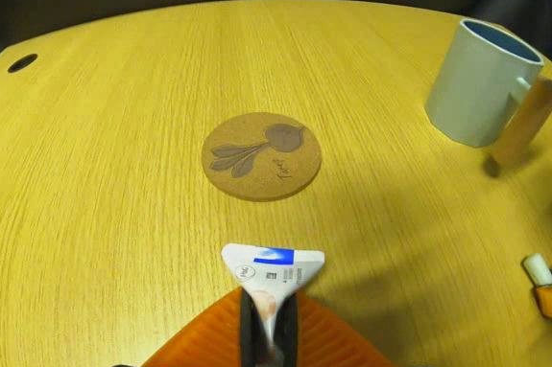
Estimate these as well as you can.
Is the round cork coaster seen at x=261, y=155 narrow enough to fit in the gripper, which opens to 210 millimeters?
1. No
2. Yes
2

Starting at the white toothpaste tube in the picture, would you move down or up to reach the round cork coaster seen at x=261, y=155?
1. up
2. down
1

